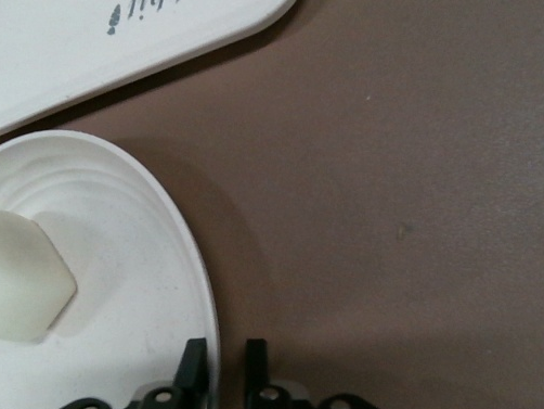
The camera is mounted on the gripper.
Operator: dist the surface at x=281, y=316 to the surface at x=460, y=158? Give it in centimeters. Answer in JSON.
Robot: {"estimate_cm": 8.3}
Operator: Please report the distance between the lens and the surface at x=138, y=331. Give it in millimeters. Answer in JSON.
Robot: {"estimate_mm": 168}
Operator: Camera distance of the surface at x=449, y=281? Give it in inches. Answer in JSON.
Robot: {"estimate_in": 5.4}
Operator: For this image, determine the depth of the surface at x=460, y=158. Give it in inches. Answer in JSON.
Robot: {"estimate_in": 5.6}
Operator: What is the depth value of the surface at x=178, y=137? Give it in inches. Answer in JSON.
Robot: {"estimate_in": 7.3}
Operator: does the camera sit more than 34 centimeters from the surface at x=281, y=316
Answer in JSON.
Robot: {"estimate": false}
